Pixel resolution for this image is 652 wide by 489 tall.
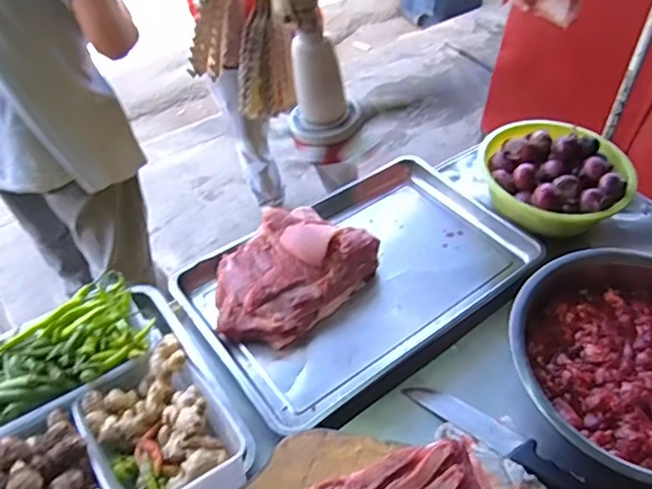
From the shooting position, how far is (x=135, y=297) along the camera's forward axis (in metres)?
0.915

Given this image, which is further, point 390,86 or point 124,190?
point 390,86

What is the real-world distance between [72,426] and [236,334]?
10.73 inches

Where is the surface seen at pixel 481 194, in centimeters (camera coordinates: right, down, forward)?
(32.6, -10.2, 113.3)

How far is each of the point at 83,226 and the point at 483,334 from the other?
94.7 cm

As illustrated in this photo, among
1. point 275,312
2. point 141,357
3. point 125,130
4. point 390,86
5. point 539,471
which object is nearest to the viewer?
point 539,471

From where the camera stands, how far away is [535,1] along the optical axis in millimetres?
821

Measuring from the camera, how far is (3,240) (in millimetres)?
2187

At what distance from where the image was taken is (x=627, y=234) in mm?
1122

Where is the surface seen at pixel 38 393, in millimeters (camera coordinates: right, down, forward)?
(-396, 207, 784)

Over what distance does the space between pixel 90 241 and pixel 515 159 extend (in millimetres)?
988

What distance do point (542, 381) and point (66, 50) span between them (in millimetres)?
1036

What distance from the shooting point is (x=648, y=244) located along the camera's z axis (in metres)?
1.099

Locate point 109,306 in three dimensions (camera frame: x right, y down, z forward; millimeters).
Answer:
(-325, 96, 854)

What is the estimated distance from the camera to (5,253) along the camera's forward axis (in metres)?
2.139

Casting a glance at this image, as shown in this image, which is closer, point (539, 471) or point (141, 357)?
point (539, 471)

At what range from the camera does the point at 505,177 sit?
1.054 metres

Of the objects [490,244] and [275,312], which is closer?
[275,312]

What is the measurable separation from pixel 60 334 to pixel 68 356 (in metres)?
0.061

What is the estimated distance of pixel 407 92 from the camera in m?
2.835

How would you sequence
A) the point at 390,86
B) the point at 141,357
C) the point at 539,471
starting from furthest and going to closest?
the point at 390,86 > the point at 141,357 > the point at 539,471

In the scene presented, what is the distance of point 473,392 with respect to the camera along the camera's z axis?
84.7cm

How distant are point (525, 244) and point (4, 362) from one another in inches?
34.32
